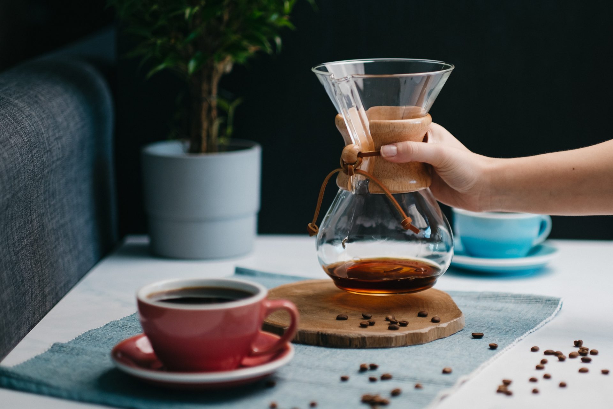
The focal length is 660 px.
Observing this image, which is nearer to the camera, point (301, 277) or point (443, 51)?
point (301, 277)

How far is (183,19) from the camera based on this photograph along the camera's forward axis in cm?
117

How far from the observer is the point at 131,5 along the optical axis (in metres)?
1.13

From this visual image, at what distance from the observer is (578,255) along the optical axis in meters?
1.29

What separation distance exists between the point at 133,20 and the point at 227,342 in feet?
2.51

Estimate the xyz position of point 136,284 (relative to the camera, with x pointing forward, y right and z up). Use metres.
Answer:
(1.08, -0.28, -0.13)

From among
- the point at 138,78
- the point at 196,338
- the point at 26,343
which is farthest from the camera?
the point at 138,78

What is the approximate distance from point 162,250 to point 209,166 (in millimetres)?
195

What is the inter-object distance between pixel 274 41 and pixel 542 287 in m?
0.76

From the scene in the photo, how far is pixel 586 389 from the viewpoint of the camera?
26.4 inches

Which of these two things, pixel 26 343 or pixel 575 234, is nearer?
pixel 26 343

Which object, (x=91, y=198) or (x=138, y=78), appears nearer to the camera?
(x=91, y=198)

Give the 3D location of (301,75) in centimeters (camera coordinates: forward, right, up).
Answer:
(143, -1, 28)

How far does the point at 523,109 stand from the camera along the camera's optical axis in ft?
4.61

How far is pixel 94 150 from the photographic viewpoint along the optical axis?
3.97ft

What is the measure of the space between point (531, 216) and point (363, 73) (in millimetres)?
453

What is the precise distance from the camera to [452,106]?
1.42m

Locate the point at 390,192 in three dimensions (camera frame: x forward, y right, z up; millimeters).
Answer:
(828, 105, 15)

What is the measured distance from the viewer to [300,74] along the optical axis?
1.43m

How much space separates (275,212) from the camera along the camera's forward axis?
1.50 m

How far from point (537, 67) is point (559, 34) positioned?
0.26ft

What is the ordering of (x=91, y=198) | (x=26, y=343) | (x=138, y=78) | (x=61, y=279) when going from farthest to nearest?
(x=138, y=78), (x=91, y=198), (x=61, y=279), (x=26, y=343)

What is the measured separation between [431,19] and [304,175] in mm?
428
